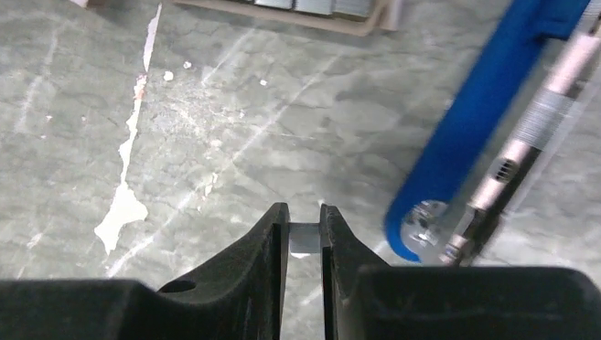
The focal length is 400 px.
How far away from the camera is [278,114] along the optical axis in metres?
0.16

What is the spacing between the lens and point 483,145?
0.15 meters

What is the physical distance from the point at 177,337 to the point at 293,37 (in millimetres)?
122

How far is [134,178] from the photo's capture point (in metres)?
0.17

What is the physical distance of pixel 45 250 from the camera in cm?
19.0

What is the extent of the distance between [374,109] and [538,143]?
60mm

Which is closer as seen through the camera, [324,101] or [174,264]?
[324,101]

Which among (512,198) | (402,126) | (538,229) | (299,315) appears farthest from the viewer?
(299,315)

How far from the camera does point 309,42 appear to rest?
14.7 cm

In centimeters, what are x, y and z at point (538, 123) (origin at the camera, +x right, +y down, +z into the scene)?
(8.0, -1.6, 12.8)

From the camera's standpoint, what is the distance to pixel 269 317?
0.10 m

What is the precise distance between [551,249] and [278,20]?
0.17 meters

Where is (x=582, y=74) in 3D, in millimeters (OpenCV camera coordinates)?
(91, -31, 122)

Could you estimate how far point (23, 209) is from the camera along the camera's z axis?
0.592ft

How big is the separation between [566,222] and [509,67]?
0.09 m

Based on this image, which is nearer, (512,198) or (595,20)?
(595,20)

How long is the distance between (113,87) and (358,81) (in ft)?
0.31

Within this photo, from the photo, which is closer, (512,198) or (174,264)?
(512,198)

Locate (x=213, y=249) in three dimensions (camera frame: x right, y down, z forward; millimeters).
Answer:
(-41, 37, 189)

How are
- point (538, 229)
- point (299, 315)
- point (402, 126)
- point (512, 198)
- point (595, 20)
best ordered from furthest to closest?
1. point (299, 315)
2. point (538, 229)
3. point (402, 126)
4. point (512, 198)
5. point (595, 20)

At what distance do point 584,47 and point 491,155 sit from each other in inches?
1.71

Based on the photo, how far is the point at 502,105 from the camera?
5.70 inches

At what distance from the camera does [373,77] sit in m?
0.15
